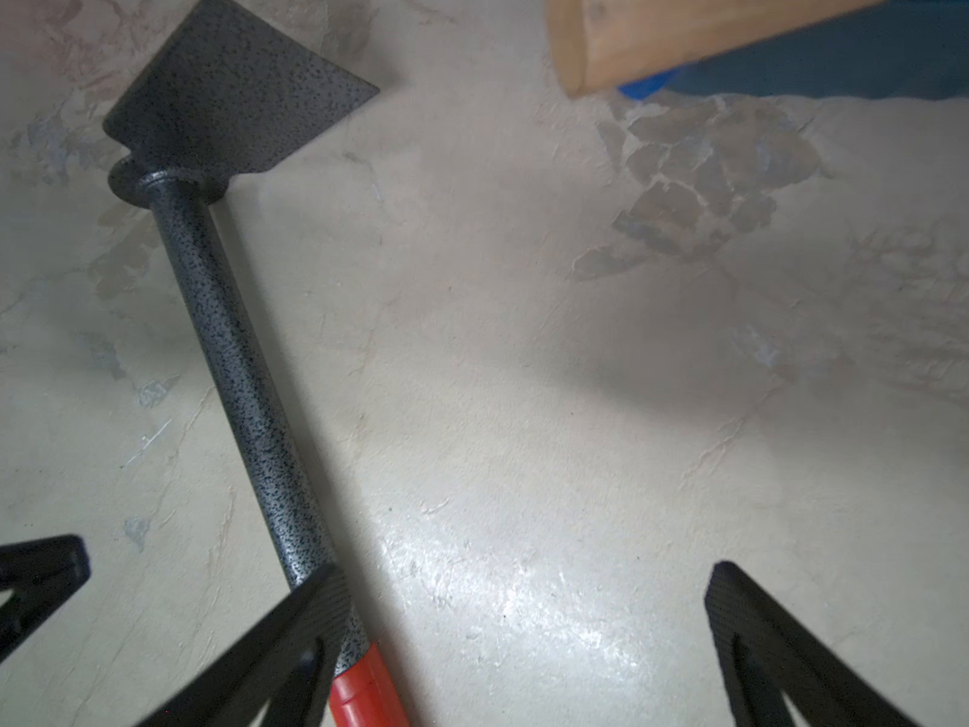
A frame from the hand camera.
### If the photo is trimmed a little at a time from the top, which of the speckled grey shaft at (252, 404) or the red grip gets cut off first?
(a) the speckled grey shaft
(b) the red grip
a

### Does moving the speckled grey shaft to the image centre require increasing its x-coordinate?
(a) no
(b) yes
b

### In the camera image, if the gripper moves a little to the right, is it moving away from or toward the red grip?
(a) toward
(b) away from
b

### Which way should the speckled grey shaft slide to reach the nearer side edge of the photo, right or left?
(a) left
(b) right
a

